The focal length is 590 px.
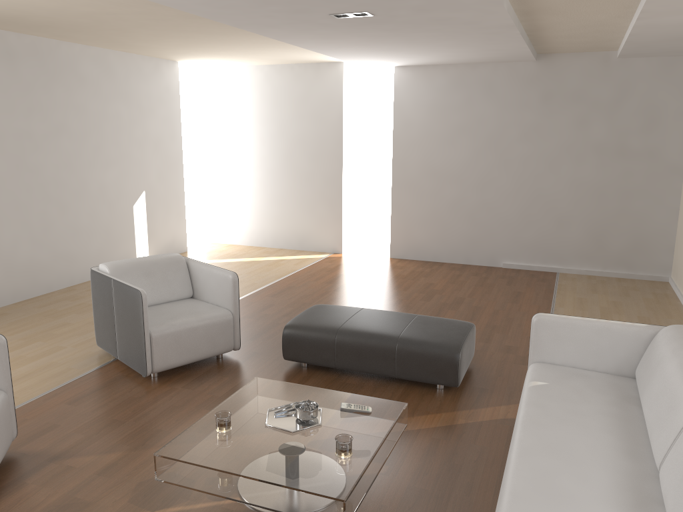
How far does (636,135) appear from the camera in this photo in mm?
6719

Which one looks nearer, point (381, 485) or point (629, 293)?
point (381, 485)

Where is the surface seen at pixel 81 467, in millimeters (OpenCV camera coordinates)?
(-1322, 1077, 3009)

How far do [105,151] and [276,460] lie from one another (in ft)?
17.6

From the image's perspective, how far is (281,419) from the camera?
289cm

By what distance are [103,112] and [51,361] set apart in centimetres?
344

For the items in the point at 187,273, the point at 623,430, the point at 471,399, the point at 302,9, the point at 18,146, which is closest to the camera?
the point at 623,430

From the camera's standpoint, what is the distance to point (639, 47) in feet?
19.1

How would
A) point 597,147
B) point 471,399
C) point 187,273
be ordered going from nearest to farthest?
point 471,399, point 187,273, point 597,147

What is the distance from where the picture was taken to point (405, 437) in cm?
333

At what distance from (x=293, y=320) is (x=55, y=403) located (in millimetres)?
1636

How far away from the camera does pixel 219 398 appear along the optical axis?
3.80 metres

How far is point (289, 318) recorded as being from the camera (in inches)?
214

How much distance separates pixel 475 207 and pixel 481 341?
304 centimetres

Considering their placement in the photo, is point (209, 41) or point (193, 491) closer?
point (193, 491)

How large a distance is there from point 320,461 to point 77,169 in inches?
203

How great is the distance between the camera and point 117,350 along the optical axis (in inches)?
168

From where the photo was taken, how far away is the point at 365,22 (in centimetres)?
456

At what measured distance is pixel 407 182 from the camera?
307 inches

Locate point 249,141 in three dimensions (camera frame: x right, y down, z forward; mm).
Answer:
(-1325, -1653, 8546)

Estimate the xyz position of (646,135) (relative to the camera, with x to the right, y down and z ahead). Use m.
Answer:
(3.45, -1.36, 6.69)

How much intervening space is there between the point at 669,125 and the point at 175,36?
17.7 feet

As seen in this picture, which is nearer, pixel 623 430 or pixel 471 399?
pixel 623 430
